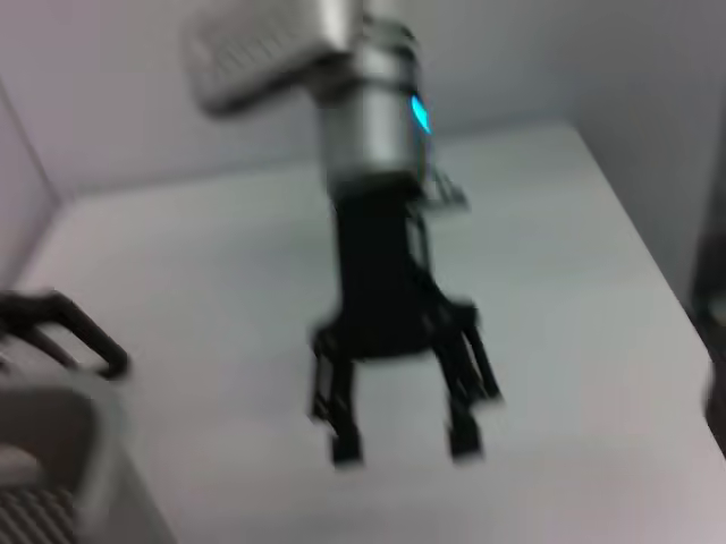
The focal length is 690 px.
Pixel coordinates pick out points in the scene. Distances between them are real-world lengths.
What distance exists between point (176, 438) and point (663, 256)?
2.237ft

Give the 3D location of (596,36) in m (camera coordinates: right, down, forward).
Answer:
(0.251, -0.252, 0.730)

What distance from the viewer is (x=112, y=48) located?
0.72 metres

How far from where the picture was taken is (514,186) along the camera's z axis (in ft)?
2.25

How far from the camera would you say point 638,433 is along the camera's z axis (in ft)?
1.43

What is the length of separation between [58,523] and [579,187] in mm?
528

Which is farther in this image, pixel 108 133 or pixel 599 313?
pixel 108 133

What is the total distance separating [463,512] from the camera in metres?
0.41

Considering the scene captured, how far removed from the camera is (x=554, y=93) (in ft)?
2.51

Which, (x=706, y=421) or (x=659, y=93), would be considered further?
(x=659, y=93)

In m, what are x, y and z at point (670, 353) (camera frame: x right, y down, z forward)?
(0.220, 0.053, 0.486)

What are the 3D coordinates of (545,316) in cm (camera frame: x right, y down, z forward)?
(14.6, 3.1, 53.5)

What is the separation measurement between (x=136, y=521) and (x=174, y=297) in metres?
0.40

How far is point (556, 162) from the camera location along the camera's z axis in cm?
70.9

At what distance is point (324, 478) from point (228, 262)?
0.928 ft

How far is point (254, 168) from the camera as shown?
80.5 cm

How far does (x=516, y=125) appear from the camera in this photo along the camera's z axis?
787mm

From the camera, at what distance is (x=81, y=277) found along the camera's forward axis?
69.3cm

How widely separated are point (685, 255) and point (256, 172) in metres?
0.56

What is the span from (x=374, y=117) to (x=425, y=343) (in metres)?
0.10

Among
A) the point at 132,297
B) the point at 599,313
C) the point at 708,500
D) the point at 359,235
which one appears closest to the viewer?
the point at 359,235

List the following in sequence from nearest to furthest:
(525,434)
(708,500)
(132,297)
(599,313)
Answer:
(708,500) → (525,434) → (599,313) → (132,297)

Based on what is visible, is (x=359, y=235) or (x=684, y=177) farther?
(x=684, y=177)
